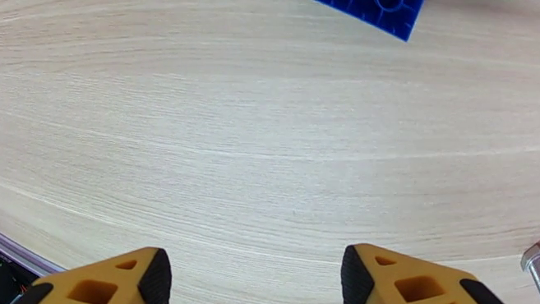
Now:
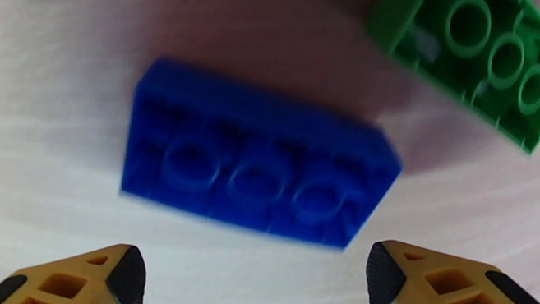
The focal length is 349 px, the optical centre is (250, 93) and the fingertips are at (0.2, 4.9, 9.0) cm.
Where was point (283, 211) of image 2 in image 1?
[371, 6]
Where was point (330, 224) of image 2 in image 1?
[396, 24]
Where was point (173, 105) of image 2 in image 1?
out of view
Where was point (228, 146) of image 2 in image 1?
out of view
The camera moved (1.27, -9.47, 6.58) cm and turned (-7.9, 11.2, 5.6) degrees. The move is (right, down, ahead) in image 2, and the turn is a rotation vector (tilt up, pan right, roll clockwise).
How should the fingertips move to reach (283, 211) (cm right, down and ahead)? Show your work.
Match in image 1: (371, 6)
Lens distortion: small
Corrected for the turn = (371, 6) rotated by (7.9, -11.2, -5.6) degrees = (291, -50)
Parallax in y = -50 - 211 = -261 px
Pixels from centre = -50 - 93 = -143 px
Depth = (focal length * move down - pixels from centre * move ahead) / parallax = (349 * (-9.47) - (-143) * 6.58) / (-261) = (-3305.03 - (-940.94)) / (-261) = -2364.09 / (-261) = 9.1 cm
Right of the camera = (x - centre x) * depth / focal length = (283 - 250) * 9.1 / 349 = 0.9 cm
Down from the camera = (y - centre y) * depth / focal length = (211 - 93) * 9.1 / 349 = 3.1 cm
Offset = (right, down, depth) - fingertips = (0.9, 3.1, 9.1) - (0.2, 4.9, 9.0) = (0.7, -1.8, 0.1) cm
Between the fingers? maybe
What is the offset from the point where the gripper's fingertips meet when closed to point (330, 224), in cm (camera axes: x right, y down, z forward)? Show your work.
Match in image 1: (396, 24)
Lens distortion: too large to triangulate
Depth: about 8.9 cm
Right of the camera: about 2.2 cm
Down from the camera: about 3.6 cm
Offset = (right, down, depth) - fingertips = (2.2, 3.6, 8.9) - (0.2, 4.9, 9.0) = (2.0, -1.3, -0.1) cm
Between the fingers? maybe
